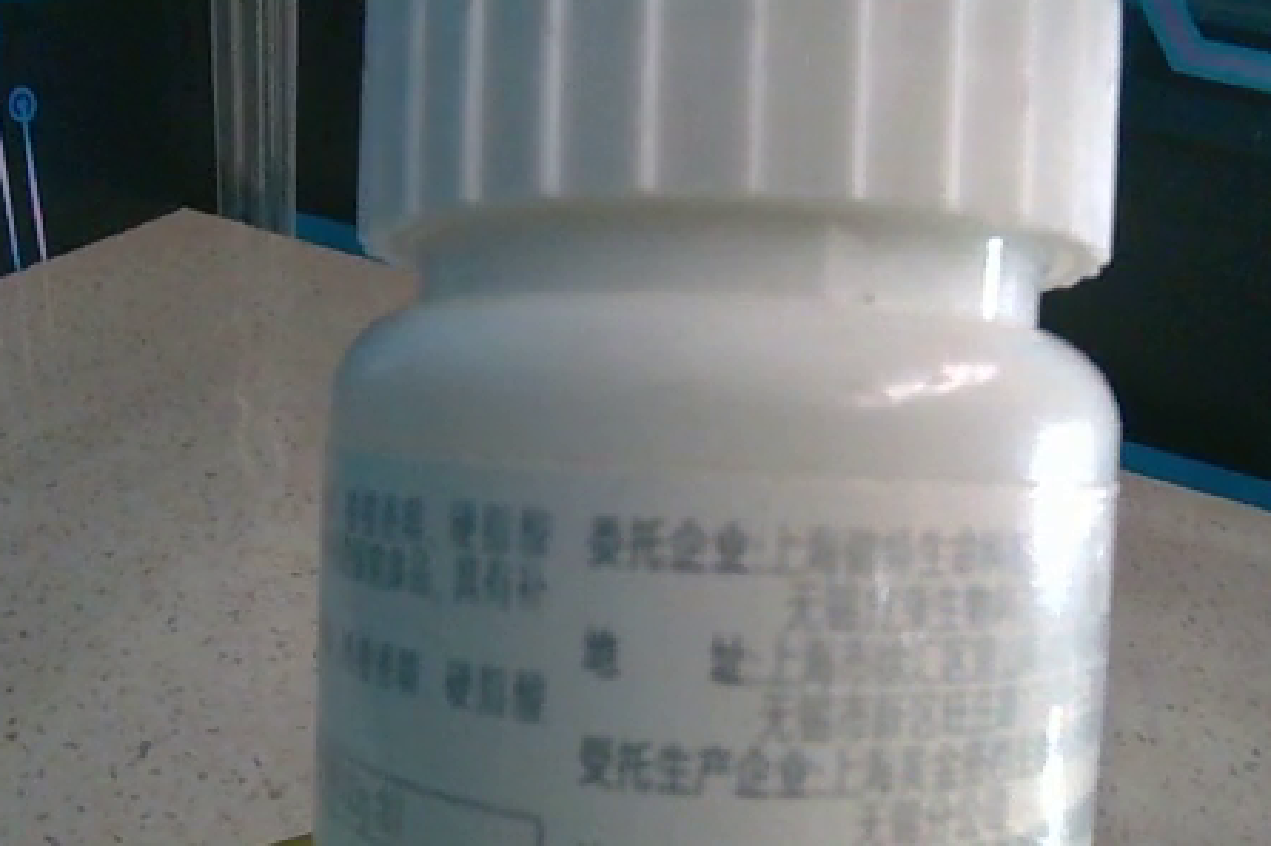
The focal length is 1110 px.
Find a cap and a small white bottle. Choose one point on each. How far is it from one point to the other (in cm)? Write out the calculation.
Cap: at (844, 21), depth: about 4.5 cm
Small white bottle: at (716, 531), depth: about 4.4 cm
Gap in the image plane: about 2.1 cm
Depth gap = 4.5 - 4.4 = 0.1 cm
Straight-line distance = sqrt(gap in the image plane^2 + depth gap^2) = sqrt(2.1^2 + 0.1^2) = 2.1 cm
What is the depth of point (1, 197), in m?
0.577
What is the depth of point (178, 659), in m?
0.370
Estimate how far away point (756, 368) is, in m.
0.045
